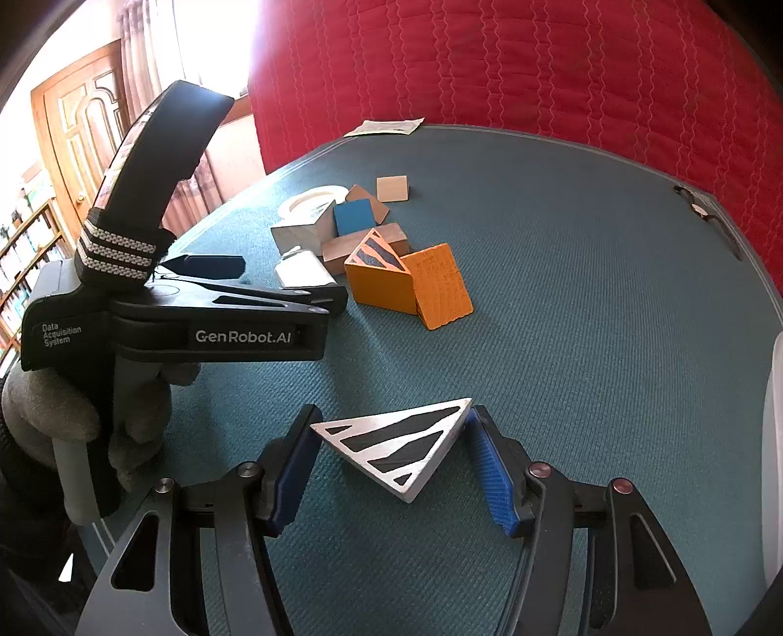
Query: compared to the orange block @ x=379, y=279, is the white plate @ x=303, y=204 closer to or farther from the camera?
Result: farther
Query: Is the orange block @ x=379, y=279 less than 9 cm wide from edge to edge? True or false?
Result: true
